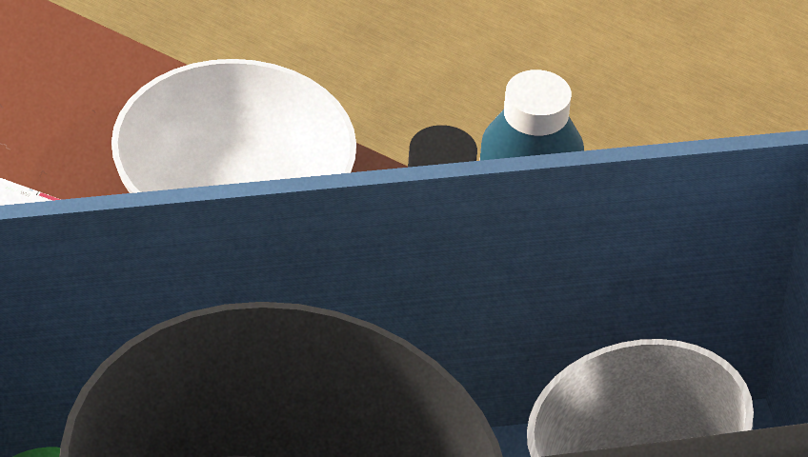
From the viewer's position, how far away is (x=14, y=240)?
4.857 feet

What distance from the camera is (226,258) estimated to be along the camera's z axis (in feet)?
4.959

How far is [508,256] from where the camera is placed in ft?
5.061

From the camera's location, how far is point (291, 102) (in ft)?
5.711

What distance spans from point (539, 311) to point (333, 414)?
178mm

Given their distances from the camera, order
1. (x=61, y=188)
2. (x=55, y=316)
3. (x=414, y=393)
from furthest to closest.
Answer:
(x=61, y=188)
(x=55, y=316)
(x=414, y=393)

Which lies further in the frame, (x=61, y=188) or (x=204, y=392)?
(x=61, y=188)

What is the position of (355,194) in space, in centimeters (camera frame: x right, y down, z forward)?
(-2.0, -1.4, 149.7)

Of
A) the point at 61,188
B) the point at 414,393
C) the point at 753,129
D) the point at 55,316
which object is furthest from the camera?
the point at 753,129

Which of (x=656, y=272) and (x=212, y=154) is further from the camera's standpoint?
(x=212, y=154)

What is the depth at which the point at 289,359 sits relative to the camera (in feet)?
4.608

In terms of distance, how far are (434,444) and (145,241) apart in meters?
0.175

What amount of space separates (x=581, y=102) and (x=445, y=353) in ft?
3.783

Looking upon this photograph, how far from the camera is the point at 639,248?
5.098ft

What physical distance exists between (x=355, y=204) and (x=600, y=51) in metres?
1.276

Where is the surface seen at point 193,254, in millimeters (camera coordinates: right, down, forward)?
(-89, 11, 1506)

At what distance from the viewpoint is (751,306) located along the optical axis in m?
1.596

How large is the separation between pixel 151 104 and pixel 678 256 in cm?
30.4

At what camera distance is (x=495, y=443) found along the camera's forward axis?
4.443 ft

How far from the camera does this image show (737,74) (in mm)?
2749

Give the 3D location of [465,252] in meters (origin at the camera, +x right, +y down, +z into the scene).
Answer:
(0.027, 0.011, 1.536)

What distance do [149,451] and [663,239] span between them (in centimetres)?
26.6

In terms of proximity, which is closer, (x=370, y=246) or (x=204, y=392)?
(x=204, y=392)
